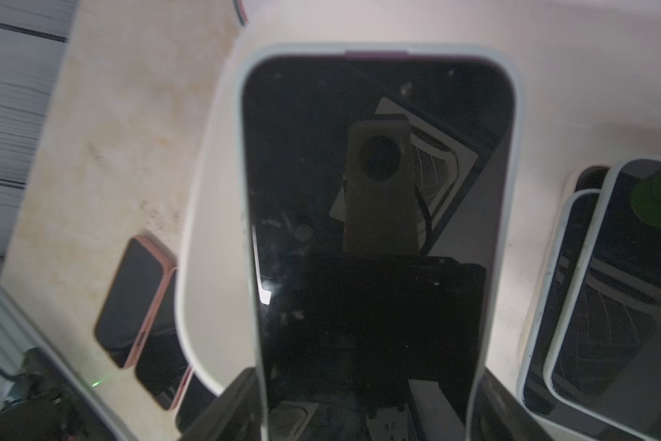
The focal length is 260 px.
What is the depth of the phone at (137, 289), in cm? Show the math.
Real size ≈ 16.0 cm
Edges: (110, 357), (156, 243)
Apparent size = √((156 - 110)² + (357 - 243)²) = 123 px
Depth = focal length · real size / apparent size = 260 · 16.0 / 123 = 33.8 cm
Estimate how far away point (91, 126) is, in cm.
35.3
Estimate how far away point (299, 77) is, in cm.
6.4
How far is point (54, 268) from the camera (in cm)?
37.8
